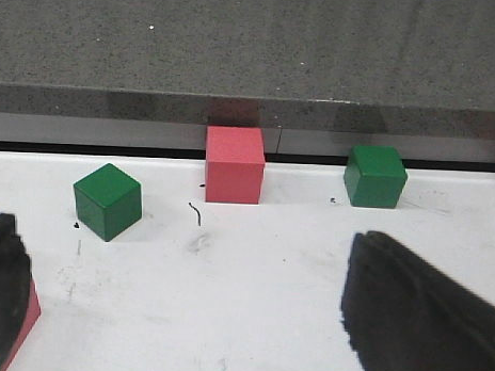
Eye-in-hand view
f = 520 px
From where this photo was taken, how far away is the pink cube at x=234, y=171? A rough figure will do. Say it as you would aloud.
Fifty-four centimetres

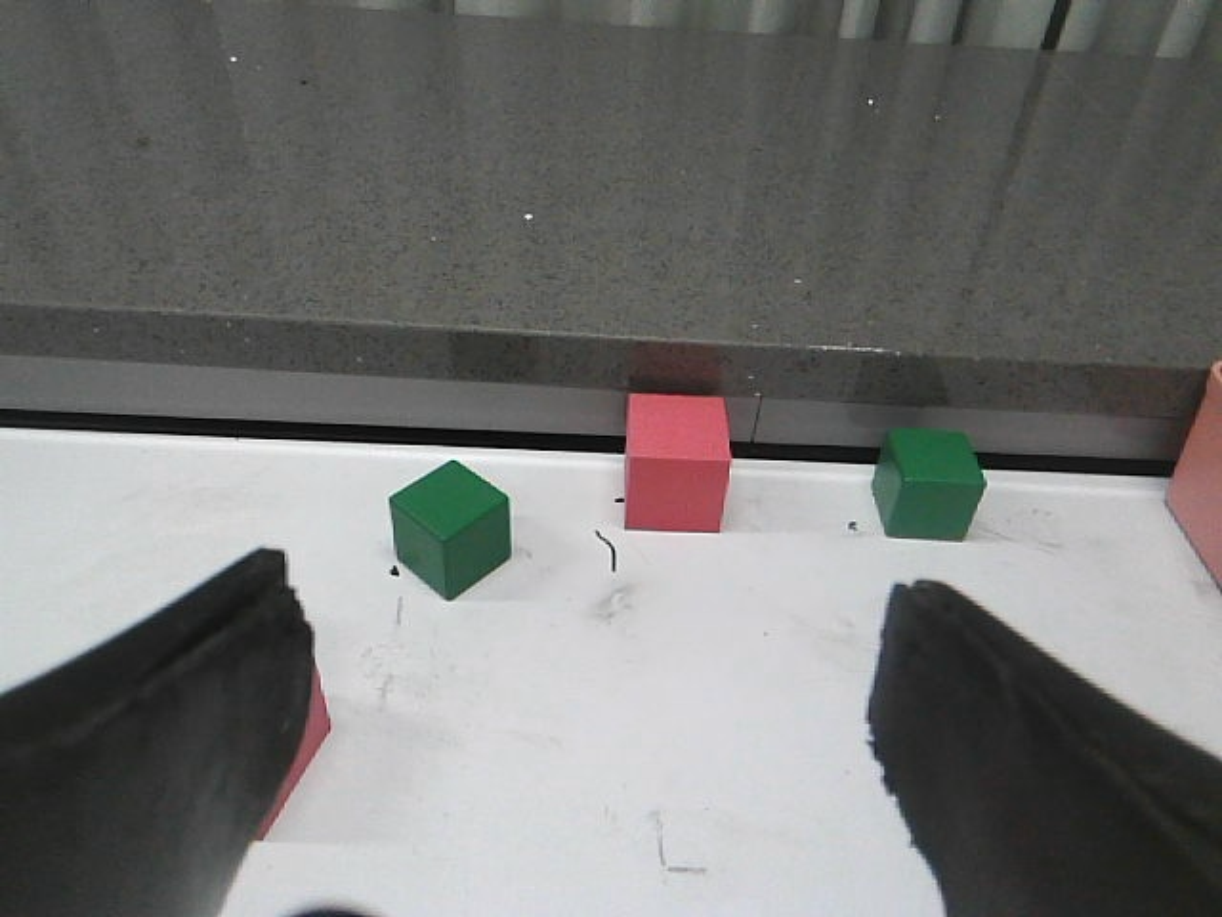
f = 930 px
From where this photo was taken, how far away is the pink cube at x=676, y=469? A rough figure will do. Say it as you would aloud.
Fifty-four centimetres

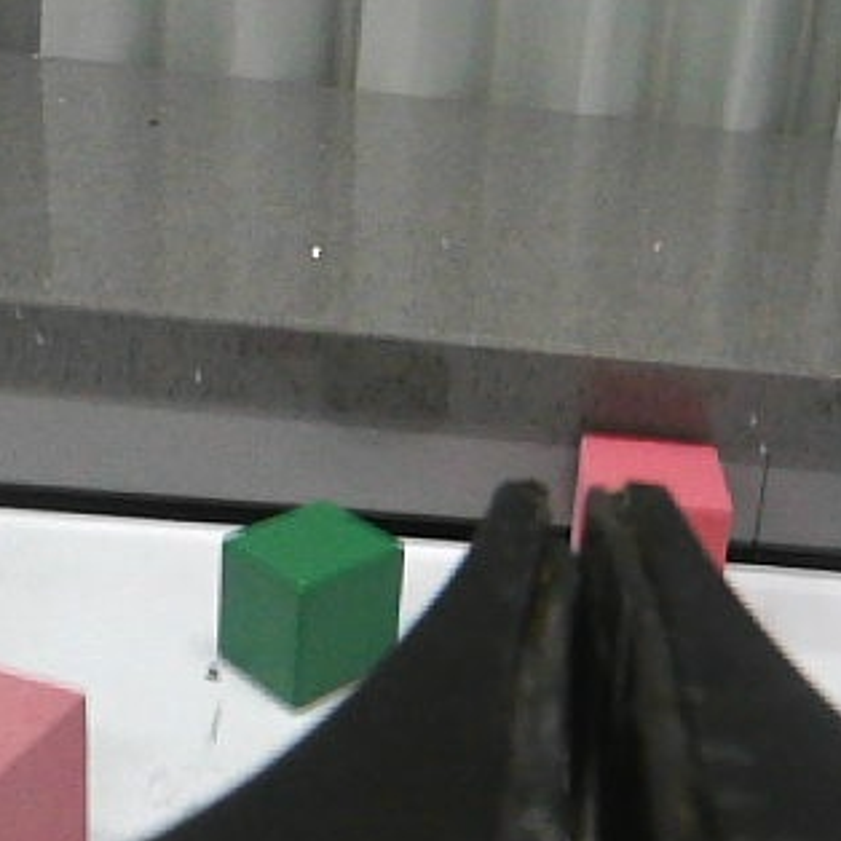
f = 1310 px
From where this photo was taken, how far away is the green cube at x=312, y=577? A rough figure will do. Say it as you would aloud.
Forty-six centimetres

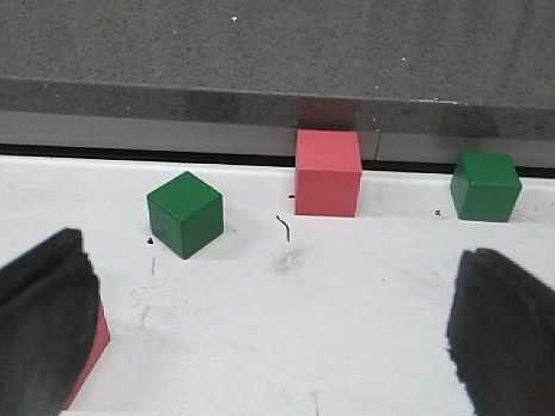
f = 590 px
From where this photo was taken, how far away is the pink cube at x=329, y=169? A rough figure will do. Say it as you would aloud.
Fifty-three centimetres

